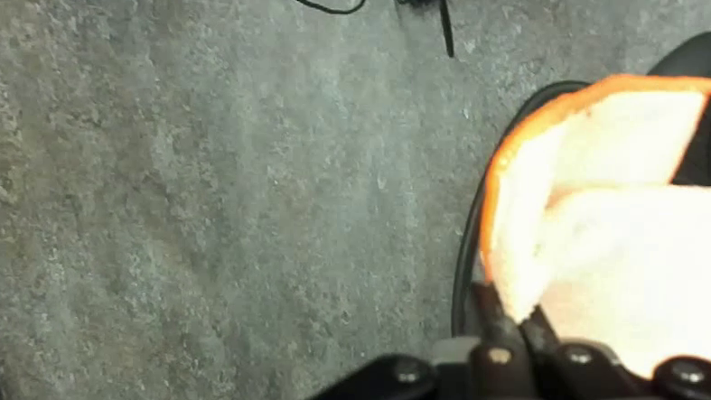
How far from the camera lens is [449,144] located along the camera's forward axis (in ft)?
4.012

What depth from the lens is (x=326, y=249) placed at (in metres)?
1.305

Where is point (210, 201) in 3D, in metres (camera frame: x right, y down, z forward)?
(-0.293, 0.005, 1.353)

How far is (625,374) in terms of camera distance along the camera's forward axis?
11.9 centimetres

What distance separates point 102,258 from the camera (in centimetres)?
143.2

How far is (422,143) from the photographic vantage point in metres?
1.234

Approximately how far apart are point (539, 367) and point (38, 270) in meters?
1.543

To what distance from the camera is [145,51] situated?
1348 mm

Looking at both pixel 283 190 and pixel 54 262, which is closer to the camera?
pixel 283 190

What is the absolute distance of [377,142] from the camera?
1.255m

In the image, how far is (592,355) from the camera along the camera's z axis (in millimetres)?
124

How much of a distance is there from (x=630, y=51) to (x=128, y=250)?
1051 millimetres

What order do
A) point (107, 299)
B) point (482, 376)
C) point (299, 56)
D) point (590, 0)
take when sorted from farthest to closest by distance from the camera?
point (107, 299)
point (299, 56)
point (590, 0)
point (482, 376)

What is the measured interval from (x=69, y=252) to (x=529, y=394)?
149.5 centimetres

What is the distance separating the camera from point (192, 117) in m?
1.341

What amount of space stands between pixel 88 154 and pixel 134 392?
527 millimetres

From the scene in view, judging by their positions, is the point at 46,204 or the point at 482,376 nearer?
the point at 482,376

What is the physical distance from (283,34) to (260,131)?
0.613 ft

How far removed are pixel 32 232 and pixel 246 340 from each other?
1.754 feet

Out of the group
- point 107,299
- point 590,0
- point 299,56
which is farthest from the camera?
point 107,299

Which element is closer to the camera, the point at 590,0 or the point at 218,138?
the point at 590,0

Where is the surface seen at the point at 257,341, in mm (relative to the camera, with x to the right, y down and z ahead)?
(-205, 296, 1367)

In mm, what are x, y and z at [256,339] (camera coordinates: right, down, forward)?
(-207, 292, 1367)
